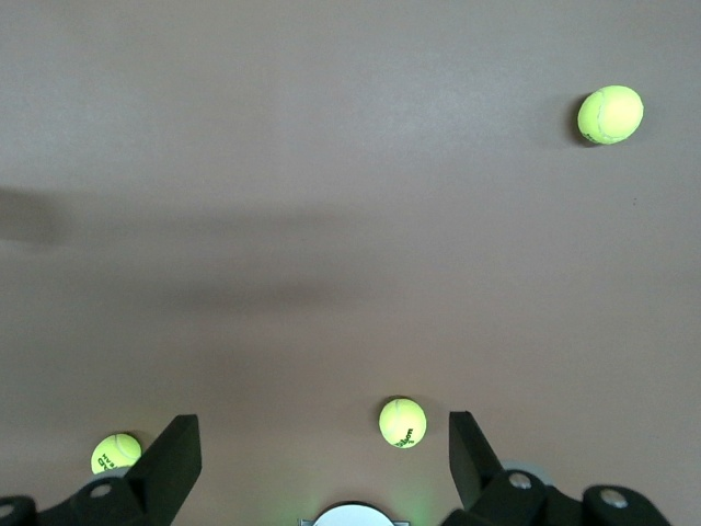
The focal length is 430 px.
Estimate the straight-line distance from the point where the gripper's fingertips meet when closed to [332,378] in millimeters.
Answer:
490

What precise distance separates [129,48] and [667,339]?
2.736 feet

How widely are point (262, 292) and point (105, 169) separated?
0.881 feet

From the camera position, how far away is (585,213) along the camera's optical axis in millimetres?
566

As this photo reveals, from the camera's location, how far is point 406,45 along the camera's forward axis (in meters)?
0.52

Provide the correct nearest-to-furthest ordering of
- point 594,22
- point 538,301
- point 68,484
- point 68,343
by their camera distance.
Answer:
point 594,22 < point 538,301 < point 68,343 < point 68,484

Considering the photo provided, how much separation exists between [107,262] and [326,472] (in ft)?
1.53

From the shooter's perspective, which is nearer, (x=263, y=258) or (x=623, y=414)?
(x=263, y=258)

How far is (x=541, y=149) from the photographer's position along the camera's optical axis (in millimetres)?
547

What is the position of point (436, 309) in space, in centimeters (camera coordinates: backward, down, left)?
(-60.8, 6.4, -11.9)

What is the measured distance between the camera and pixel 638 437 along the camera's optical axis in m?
0.65

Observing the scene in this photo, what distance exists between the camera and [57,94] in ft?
1.79

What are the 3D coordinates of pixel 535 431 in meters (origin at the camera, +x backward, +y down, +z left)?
(-0.654, 0.259, -0.282)

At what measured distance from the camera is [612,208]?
0.56m

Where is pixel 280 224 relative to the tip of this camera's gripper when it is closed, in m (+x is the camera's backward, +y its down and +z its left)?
(-0.420, -0.116, 0.089)

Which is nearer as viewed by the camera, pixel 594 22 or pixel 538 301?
pixel 594 22

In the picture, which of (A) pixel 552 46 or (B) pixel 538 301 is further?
(B) pixel 538 301

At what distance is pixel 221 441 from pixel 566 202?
62.6 centimetres

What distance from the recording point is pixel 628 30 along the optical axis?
0.51m

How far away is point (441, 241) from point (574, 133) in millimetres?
217

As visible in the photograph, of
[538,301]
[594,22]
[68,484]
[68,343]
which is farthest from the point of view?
[68,484]

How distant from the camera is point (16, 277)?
0.61 m

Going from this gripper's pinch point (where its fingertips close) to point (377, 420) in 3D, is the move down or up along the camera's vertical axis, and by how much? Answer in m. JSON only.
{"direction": "down", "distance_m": 0.182}

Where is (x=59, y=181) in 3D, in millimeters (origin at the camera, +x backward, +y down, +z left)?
(-576, -114, 403)

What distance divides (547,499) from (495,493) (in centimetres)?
1.2

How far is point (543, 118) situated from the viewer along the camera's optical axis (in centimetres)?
53.7

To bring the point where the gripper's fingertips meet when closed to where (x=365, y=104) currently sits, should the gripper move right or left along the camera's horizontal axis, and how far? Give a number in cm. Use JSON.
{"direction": "right", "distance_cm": 2.6}
